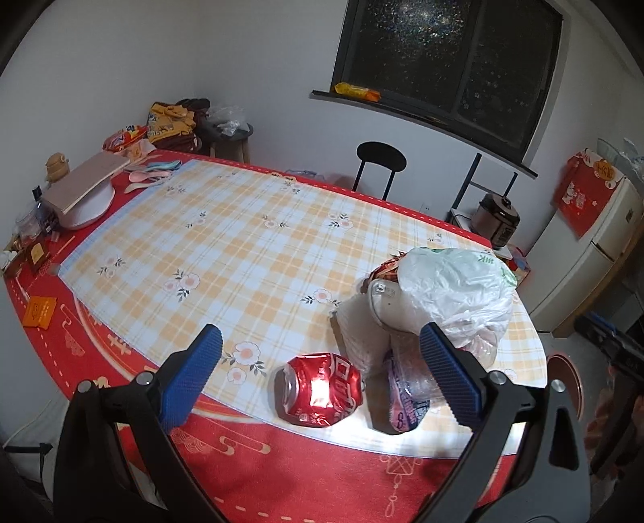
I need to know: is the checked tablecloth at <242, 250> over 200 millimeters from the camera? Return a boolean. True
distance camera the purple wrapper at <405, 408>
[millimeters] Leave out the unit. 270
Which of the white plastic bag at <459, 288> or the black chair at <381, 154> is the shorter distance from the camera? white plastic bag
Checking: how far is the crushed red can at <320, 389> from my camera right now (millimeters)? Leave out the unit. 285
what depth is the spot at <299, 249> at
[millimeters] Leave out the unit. 509
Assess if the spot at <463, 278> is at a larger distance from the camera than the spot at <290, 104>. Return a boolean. False
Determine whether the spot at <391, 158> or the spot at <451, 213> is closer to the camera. spot at <391, 158>
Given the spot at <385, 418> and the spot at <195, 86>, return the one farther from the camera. spot at <195, 86>
